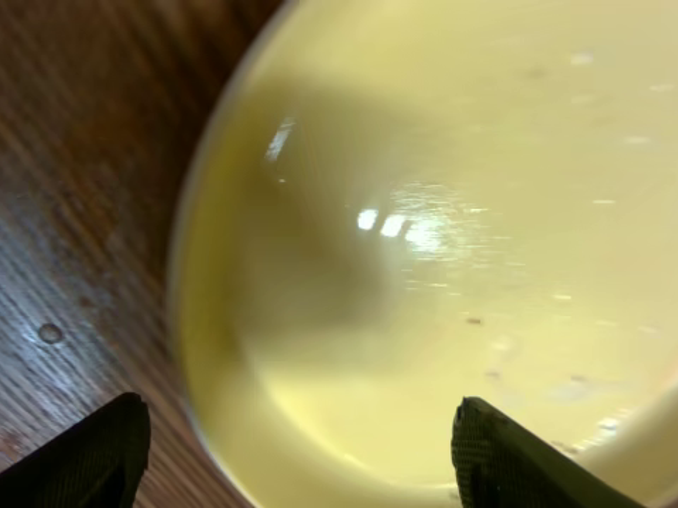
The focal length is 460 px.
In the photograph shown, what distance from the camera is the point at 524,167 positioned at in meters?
0.121

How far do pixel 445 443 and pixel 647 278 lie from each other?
8.1cm

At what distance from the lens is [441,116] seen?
110mm

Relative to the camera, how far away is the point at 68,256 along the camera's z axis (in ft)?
0.334

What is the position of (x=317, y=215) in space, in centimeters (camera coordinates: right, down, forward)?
(-0.6, -0.9, 11.1)

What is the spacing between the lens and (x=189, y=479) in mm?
137

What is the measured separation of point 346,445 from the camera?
5.55 inches

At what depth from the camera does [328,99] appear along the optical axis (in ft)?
0.334

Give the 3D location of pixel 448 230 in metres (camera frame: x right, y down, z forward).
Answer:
(0.028, -0.006, 0.123)

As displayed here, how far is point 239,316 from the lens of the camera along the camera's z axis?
0.115 meters

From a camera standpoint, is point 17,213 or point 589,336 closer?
point 17,213

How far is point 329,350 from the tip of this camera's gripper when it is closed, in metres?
0.034

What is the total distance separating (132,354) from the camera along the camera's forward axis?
0.116 m

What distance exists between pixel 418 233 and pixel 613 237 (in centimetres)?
6.1

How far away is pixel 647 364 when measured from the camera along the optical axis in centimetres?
16.0

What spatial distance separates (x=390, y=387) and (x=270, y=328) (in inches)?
1.69

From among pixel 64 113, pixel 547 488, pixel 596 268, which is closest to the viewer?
pixel 547 488

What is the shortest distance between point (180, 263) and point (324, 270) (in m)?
0.036

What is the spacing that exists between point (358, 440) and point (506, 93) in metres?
0.106

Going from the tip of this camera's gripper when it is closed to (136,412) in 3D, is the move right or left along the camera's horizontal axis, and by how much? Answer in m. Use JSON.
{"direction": "left", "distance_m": 0.031}

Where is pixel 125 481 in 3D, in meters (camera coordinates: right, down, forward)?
(-0.040, 0.042, 0.081)

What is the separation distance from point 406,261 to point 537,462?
6.2cm

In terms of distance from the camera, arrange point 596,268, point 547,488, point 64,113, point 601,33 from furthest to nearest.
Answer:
point 596,268 → point 601,33 → point 64,113 → point 547,488

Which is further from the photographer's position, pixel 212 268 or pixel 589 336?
pixel 589 336

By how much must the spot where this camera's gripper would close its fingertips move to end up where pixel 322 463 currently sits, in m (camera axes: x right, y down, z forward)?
(0.004, 0.030, 0.045)

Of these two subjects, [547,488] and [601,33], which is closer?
[547,488]

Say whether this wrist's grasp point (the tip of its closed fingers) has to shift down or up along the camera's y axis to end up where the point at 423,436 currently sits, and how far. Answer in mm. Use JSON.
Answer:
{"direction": "down", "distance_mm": 24}
